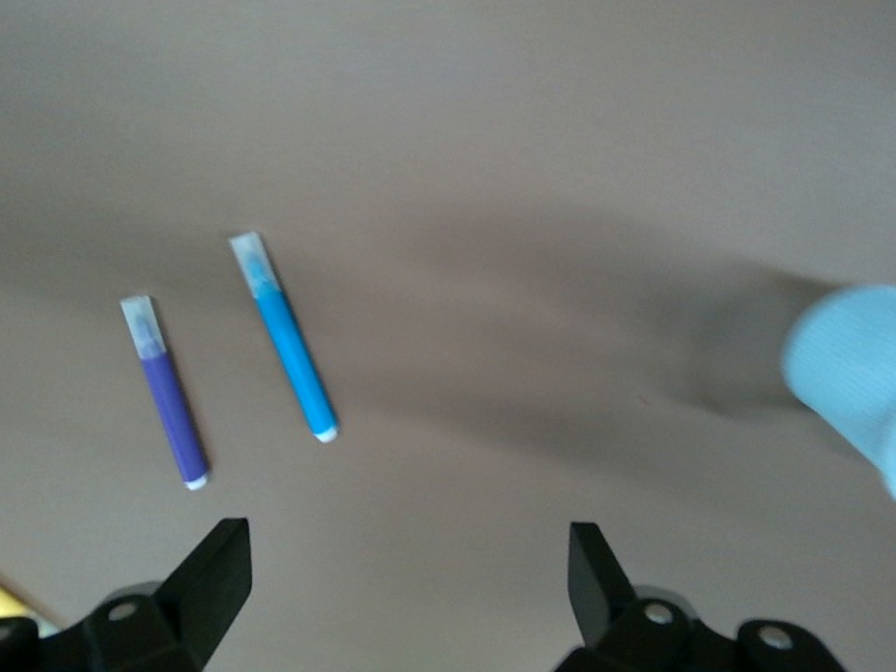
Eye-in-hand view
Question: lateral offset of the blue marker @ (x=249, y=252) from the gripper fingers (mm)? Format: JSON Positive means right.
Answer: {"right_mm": -100}

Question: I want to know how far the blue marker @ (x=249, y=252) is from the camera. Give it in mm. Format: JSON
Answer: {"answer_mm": 300}

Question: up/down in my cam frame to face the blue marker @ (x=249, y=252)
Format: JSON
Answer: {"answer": "up"}

